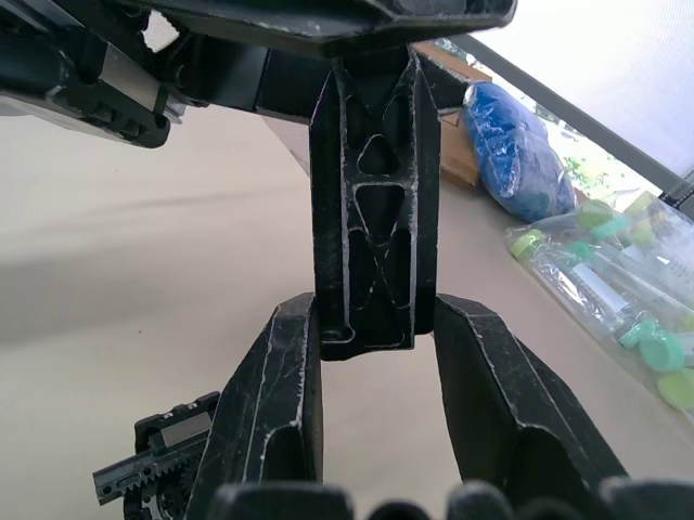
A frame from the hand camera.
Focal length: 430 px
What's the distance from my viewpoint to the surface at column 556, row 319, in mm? 399mm
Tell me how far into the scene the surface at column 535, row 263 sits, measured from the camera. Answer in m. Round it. 0.43m
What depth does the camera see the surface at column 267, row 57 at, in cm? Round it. 12cm
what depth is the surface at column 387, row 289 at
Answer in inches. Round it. 4in
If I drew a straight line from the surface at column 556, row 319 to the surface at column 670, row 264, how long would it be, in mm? 174mm
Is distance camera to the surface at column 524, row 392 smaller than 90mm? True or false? true
